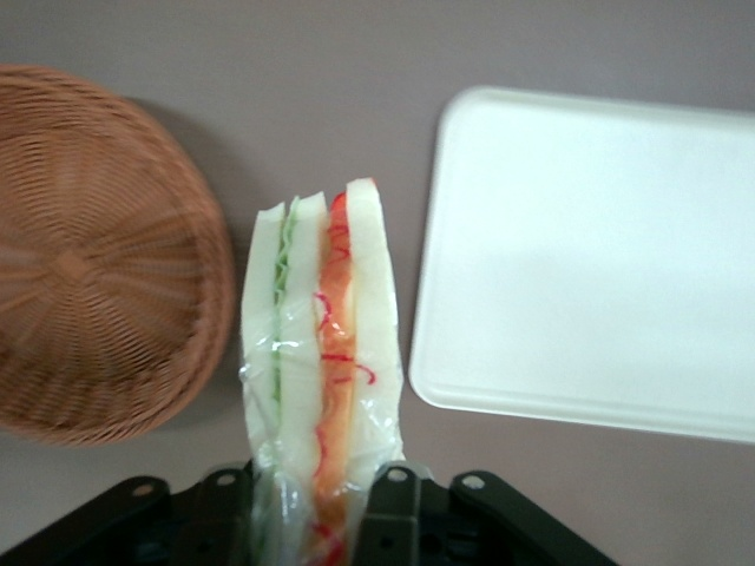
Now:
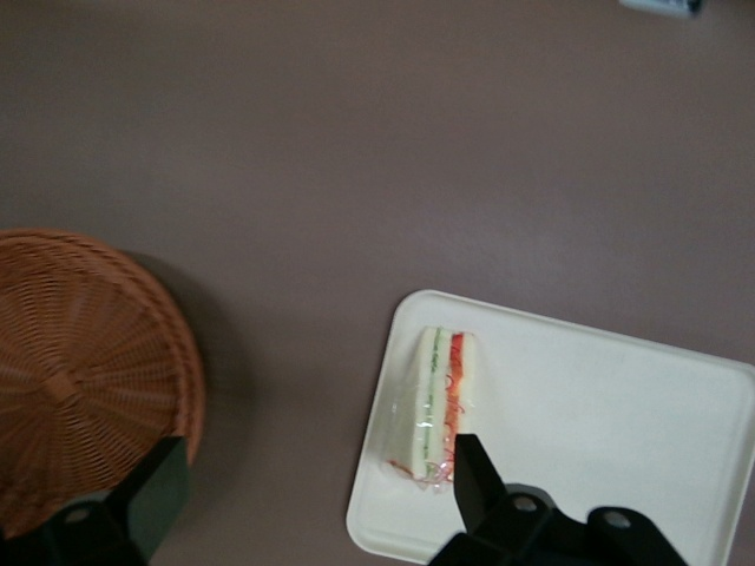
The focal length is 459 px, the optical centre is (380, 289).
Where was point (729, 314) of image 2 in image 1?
out of view
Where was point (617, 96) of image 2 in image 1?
out of view
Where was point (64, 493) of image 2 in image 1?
[107, 376]
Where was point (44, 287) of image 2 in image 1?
[23, 150]
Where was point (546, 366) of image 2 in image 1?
[635, 173]
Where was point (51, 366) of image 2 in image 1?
[57, 243]
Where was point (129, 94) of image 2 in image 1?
out of view
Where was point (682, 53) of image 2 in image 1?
out of view
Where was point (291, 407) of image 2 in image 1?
hidden
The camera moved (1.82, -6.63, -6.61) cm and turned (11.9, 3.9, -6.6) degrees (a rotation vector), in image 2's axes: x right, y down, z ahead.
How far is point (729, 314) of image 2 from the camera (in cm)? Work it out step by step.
In image 1: out of view, so can't triangulate
Depth by eye ≈ 44.3 cm
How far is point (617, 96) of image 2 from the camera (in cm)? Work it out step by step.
In image 1: out of view, so can't triangulate
Depth by eye ≈ 43.8 cm
